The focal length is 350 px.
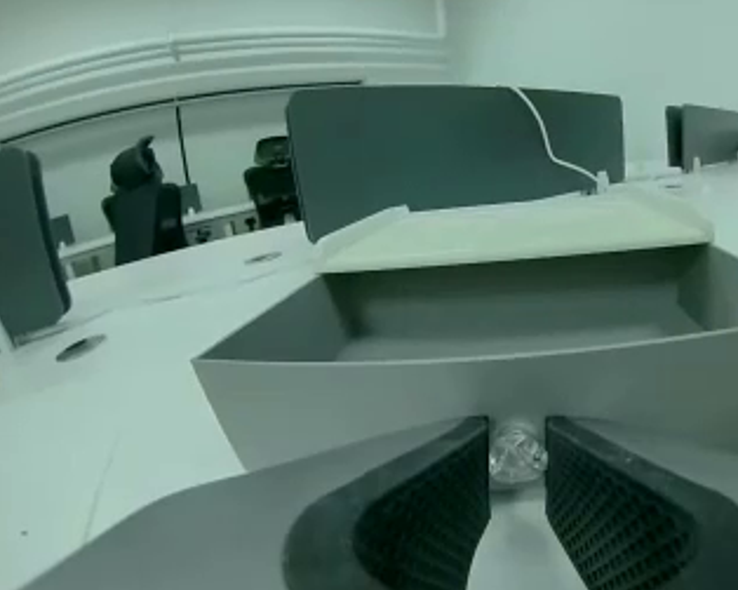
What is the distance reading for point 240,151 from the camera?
3340 mm

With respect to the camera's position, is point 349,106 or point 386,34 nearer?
point 349,106

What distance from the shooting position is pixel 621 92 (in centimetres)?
166.8

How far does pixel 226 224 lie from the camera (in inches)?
111.70

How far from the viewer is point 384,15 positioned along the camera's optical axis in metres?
2.931

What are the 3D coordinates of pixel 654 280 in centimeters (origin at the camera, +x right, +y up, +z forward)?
(17.0, 0.4, 16.8)

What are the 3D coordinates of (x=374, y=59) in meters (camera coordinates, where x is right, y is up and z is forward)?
(-0.088, 2.224, 3.081)

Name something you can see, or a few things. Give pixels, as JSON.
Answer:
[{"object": "small clear knob", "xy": [518, 454]}]

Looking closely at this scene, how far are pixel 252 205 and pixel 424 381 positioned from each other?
9.673 ft

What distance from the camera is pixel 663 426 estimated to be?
0.281 ft

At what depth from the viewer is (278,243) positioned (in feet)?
2.698

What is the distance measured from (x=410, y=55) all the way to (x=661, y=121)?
2.519 meters

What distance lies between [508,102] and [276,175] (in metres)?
2.310

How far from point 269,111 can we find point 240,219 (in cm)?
119.7

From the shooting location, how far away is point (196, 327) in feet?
1.322

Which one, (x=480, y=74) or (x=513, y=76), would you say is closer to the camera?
(x=513, y=76)

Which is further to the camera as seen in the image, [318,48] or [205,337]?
[318,48]

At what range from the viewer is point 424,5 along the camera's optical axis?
2.980m
